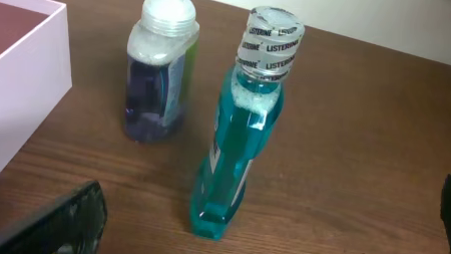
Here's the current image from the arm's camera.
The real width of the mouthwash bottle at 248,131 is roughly 3.3 centimeters.
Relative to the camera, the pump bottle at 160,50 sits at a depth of 25.2 centimeters.
